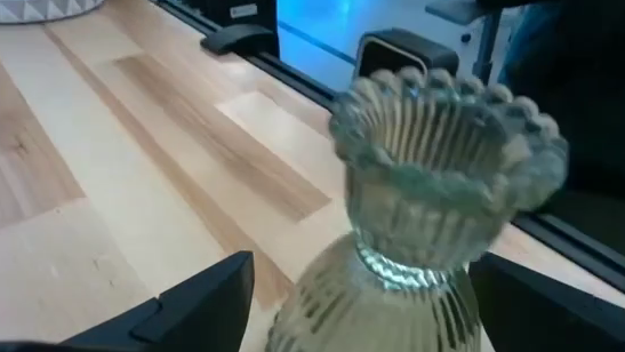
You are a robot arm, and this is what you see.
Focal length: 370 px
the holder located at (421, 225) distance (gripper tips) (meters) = 0.05
